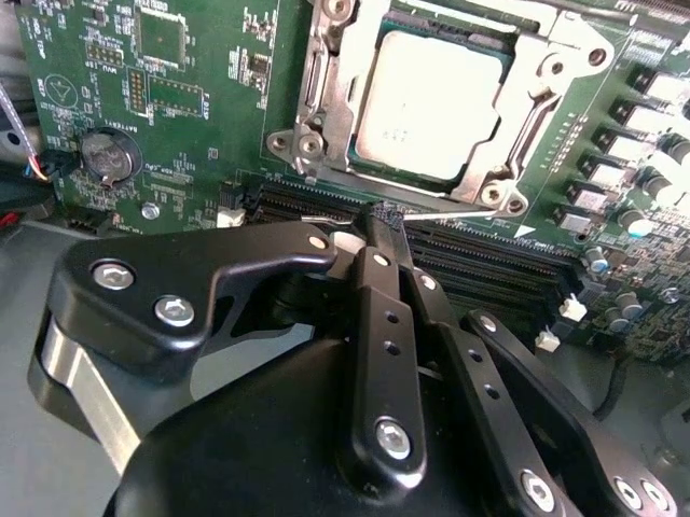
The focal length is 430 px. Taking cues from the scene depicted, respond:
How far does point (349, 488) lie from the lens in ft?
0.201

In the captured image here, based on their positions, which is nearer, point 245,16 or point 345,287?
point 345,287

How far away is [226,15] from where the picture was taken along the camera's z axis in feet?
0.452

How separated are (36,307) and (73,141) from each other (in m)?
0.068

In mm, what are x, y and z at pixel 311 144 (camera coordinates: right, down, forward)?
(-12, -41, 156)

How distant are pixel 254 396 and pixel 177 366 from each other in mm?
14

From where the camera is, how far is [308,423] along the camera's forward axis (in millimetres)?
68

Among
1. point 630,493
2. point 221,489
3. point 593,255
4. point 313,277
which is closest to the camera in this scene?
point 221,489

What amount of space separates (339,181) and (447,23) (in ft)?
0.217

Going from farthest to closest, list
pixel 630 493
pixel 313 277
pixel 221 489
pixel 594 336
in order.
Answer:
pixel 594 336
pixel 313 277
pixel 630 493
pixel 221 489

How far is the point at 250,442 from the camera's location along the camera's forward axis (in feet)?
0.201

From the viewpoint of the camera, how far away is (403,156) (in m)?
0.151

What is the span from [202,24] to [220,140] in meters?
0.040

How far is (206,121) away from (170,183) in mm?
35

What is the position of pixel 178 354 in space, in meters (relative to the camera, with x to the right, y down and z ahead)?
(-0.026, 0.016, 0.068)

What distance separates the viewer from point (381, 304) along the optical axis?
0.095 m

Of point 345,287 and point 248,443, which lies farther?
point 345,287

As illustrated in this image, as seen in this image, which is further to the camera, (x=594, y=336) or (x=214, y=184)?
(x=594, y=336)

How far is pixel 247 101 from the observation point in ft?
0.505

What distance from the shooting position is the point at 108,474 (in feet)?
0.398

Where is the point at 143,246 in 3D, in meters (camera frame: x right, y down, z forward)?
(-0.039, -0.002, 0.082)

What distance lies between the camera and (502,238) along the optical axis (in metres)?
0.176

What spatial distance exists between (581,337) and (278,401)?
0.185 m
